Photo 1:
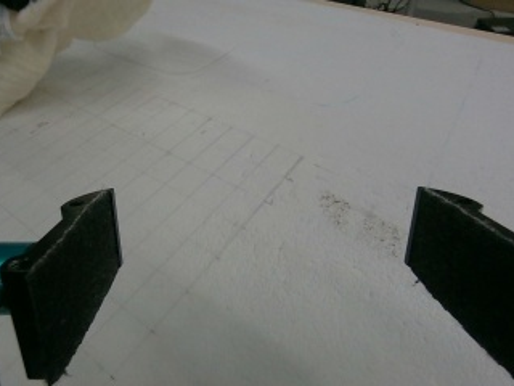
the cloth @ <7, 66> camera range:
0.239 metres.
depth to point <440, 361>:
0.151 metres.
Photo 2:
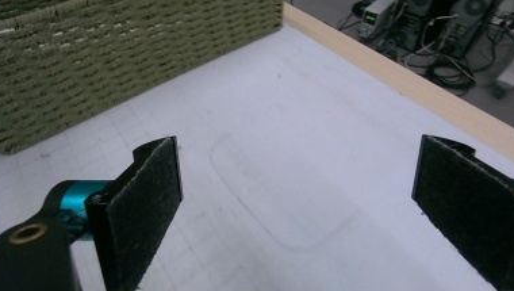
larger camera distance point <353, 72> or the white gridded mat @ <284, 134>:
Point <353, 72>.
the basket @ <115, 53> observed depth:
0.310 metres.
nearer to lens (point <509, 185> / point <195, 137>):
Point <509, 185>.
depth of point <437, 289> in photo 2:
0.211 metres.
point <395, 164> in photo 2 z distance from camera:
0.280 metres.
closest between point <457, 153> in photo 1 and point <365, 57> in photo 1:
Point <457, 153> in photo 1.
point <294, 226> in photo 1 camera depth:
0.197 metres.
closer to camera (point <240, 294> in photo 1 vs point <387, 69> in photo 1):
Point <240, 294> in photo 1.
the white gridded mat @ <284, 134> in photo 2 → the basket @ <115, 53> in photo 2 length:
0.197 metres.
